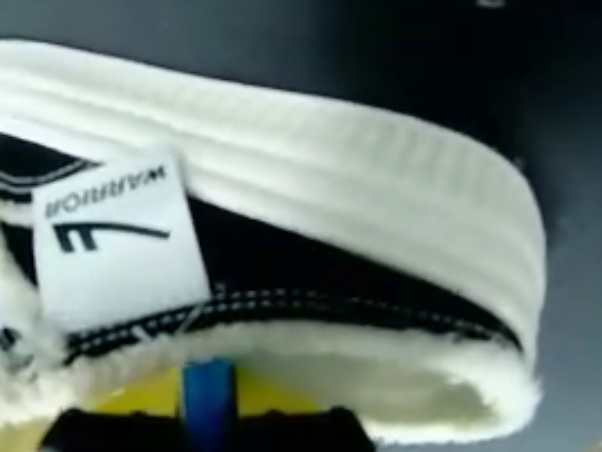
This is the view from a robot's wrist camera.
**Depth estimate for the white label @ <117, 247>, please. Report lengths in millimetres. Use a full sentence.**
The white label @ <117, 247> sits 87 mm from the camera.

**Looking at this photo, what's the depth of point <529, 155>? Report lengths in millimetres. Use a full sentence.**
The depth of point <529, 155> is 98 mm.

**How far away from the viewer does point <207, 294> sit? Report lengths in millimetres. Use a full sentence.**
The distance between the lens and point <207, 294> is 85 mm.

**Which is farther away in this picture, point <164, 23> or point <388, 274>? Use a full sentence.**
For point <164, 23> versus point <388, 274>, the deeper object is point <164, 23>.

